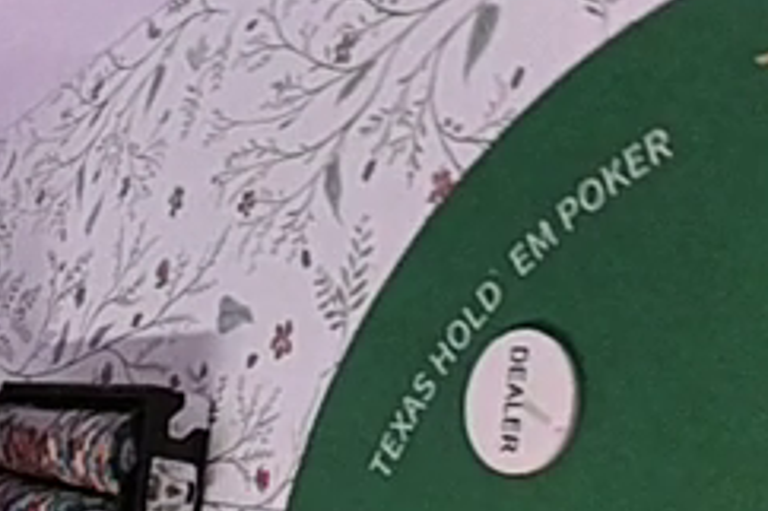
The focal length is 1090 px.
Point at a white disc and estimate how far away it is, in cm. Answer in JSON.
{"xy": [525, 376], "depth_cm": 33.9}
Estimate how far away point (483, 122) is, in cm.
40.1
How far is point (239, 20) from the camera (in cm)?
57.0
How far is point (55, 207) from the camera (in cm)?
68.7
